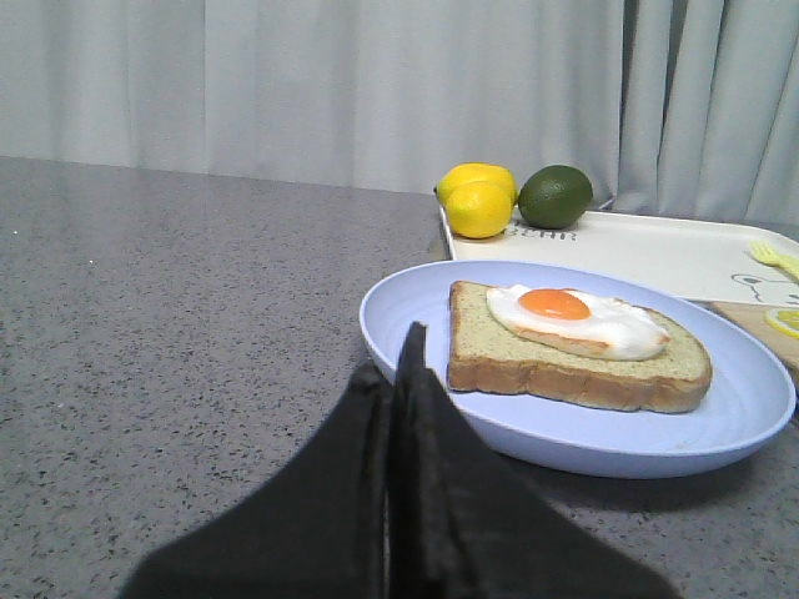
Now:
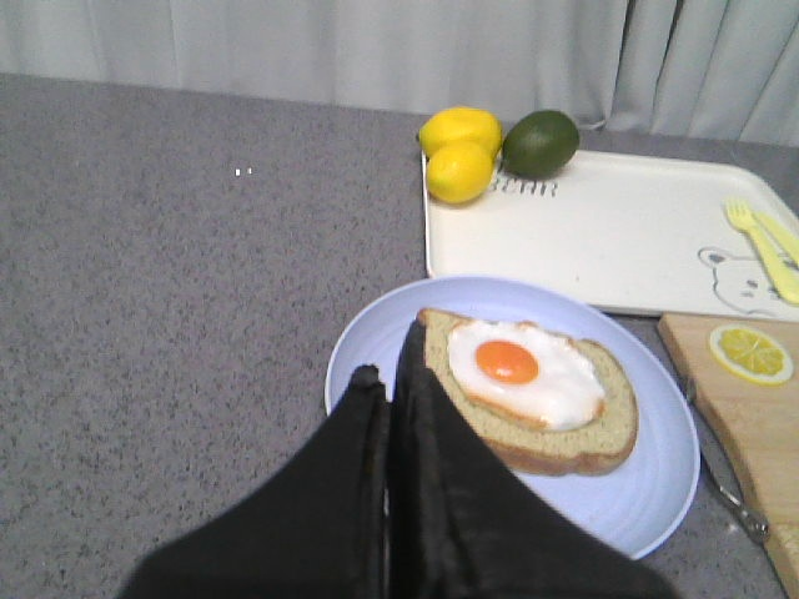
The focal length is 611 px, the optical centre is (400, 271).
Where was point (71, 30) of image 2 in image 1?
[111, 119]
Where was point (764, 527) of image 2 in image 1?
out of view
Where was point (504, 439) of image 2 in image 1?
[564, 364]
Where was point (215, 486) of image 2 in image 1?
[232, 412]
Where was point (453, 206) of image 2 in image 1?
[475, 240]
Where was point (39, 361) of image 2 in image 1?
[43, 320]
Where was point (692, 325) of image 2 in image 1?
[744, 309]
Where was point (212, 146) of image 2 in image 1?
[236, 203]
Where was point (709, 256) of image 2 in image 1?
[744, 279]
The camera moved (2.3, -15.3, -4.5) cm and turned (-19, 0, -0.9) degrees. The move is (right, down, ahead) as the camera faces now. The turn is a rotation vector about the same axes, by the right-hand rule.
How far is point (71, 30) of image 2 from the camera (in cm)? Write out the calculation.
Same point in image 1: (111, 119)
Lens distortion: small
Corrected for the turn = (111, 119) rotated by (19, 0, 0.9) degrees = (70, -131)
Parallax in y = -131 - 30 = -161 px
Pixels from centre = -131 - 271 = -402 px
Depth = (focal length * move down - pixels from centre * move ahead) / parallax = (611 * (-15.3) - (-402) * (-4.5)) / (-161) = (-9348.3 - 1809) / (-161) = -11157.3 / (-161) = 69.3 cm
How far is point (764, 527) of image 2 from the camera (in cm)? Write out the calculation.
Same point in image 1: out of view, so can't triangulate
Estimated depth ~ 34.3 cm
